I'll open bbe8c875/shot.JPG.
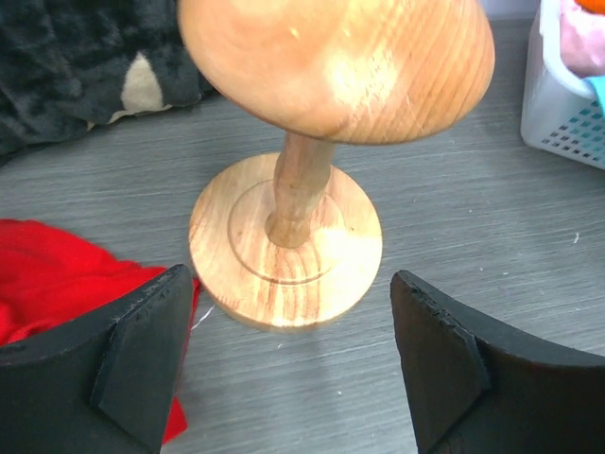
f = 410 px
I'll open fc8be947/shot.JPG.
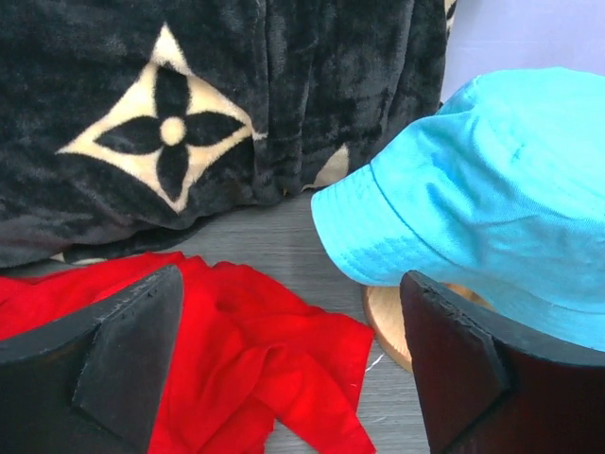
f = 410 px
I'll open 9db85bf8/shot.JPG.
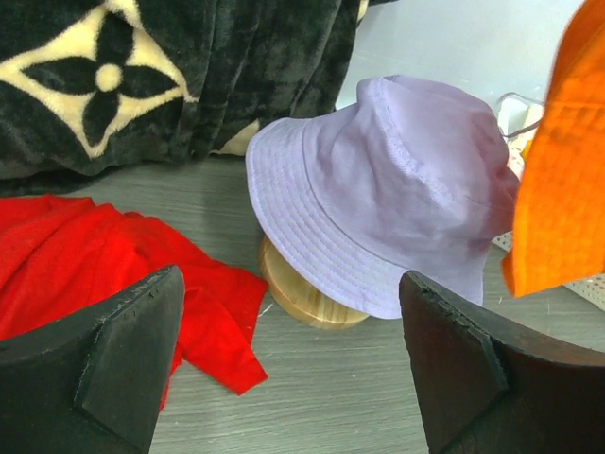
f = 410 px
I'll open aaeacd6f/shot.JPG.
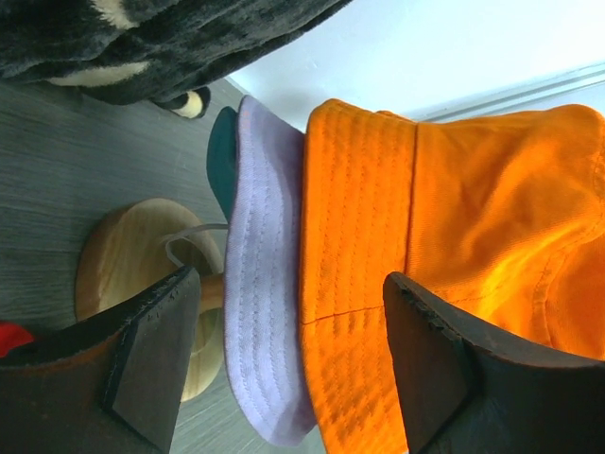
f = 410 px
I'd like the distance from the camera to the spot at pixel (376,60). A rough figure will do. 605 millimetres
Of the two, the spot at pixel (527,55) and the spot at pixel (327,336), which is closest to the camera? The spot at pixel (327,336)
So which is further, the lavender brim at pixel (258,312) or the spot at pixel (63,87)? The spot at pixel (63,87)
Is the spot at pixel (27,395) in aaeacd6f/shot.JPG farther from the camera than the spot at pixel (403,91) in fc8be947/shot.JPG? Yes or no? No
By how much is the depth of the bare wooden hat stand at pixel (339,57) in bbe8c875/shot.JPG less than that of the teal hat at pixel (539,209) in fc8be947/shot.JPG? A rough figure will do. 67 millimetres
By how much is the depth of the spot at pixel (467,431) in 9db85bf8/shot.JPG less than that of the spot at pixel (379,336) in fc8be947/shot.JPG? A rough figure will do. 268 millimetres
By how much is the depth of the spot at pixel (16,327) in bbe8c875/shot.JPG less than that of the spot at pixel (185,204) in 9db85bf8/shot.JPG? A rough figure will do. 209 millimetres
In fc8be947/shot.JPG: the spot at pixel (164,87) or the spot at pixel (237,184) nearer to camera The spot at pixel (164,87)
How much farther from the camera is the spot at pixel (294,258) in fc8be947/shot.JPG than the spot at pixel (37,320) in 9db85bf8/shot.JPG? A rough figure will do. 128 millimetres
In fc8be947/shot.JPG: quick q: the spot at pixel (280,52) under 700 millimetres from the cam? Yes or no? Yes
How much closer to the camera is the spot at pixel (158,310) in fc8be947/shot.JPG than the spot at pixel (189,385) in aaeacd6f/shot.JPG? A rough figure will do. 178 millimetres
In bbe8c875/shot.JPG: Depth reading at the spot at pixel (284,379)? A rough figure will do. 291 millimetres
